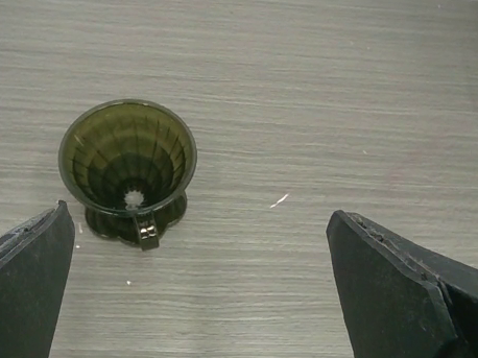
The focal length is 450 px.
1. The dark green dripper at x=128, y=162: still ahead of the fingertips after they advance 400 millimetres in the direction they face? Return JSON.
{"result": false}
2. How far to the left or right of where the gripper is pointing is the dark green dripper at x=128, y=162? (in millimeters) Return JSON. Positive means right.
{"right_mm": -72}
